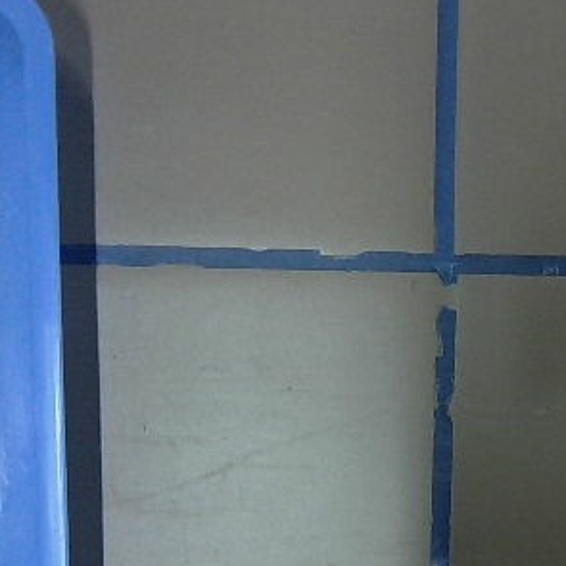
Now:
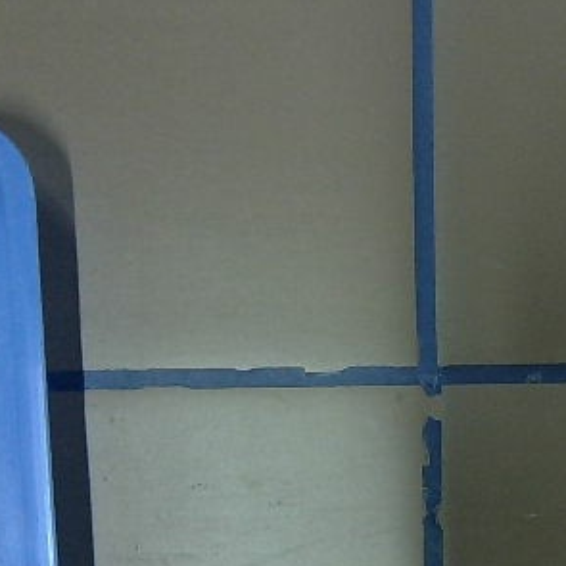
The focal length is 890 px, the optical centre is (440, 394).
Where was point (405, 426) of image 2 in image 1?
[420, 315]
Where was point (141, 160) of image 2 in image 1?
[161, 30]
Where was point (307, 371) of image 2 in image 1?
[322, 254]
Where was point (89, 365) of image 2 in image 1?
[102, 239]
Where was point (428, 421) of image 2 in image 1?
[443, 310]
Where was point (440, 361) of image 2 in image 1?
[456, 250]
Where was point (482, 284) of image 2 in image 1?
[502, 172]
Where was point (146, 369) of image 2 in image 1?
[160, 246]
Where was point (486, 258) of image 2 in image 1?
[507, 145]
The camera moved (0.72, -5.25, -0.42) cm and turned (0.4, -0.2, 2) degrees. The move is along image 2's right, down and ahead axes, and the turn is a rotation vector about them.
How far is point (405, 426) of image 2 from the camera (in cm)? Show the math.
In image 1: (420, 315)
Lens distortion: small
Without the rotation = (420, 315) rotated by (-0.4, 0.2, -2) degrees = (420, 322)
Disparity in y = 322 - 426 = -104 px
Pixels from centre = 322 - 394 = -72 px
Depth = (focal length · move down - pixels from centre · move ahead) / disparity = (890 · (-5.25) - (-72) · (-0.42)) / (-104) = (-4672.5 - 30.24) / (-104) = -4702.74 / (-104) = 45.2 cm
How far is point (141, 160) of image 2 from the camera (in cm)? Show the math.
In image 1: (161, 30)
Lens distortion: small
Without the rotation = (161, 30) rotated by (-0.4, 0.2, -2) degrees = (153, 47)
Disparity in y = 47 - 160 = -113 px
Pixels from centre = 47 - 394 = -347 px
Depth = (focal length · move down - pixels from centre · move ahead) / disparity = (890 · (-5.25) - (-347) · (-0.42)) / (-113) = (-4672.5 - 145.74) / (-113) = -4818.24 / (-113) = 42.6 cm
